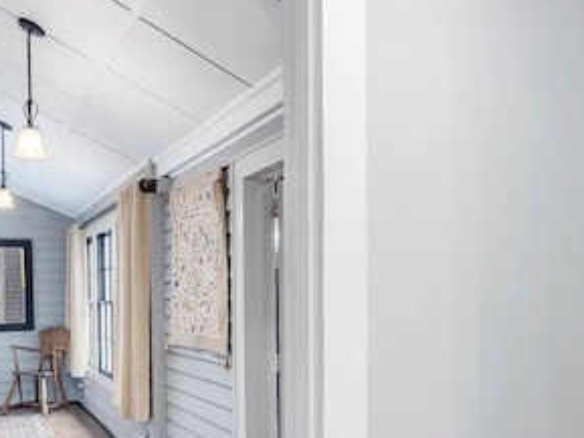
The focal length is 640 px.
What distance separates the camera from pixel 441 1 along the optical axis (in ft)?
5.51

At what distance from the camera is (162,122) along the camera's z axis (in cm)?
370

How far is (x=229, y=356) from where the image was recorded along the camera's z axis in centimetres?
330

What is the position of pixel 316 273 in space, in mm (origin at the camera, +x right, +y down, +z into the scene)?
(52, 127, 1421)

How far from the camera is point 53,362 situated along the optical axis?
685 cm

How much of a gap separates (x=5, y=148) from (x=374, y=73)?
5035 mm

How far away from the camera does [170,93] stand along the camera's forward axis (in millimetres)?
3322

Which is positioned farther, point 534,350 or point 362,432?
point 534,350

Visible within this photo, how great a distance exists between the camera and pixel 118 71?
329 centimetres

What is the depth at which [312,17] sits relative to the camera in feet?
4.92

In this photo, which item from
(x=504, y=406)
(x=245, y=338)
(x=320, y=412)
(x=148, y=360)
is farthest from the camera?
(x=148, y=360)

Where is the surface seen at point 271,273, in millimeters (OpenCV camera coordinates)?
(-109, 294, 3284)

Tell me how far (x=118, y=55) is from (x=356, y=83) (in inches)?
75.8

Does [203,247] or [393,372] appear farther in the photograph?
[203,247]

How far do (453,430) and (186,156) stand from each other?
2.71 meters

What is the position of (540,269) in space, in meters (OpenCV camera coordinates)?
(0.66, 0.14, 1.74)

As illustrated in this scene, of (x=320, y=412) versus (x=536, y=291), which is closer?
(x=320, y=412)

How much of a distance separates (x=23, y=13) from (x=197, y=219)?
4.43 feet

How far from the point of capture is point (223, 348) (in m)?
3.32

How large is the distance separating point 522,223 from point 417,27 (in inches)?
22.3

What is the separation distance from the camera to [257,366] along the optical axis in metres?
3.18

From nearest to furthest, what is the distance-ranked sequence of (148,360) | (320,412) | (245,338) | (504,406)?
1. (320,412)
2. (504,406)
3. (245,338)
4. (148,360)

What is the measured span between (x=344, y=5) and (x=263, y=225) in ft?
6.18
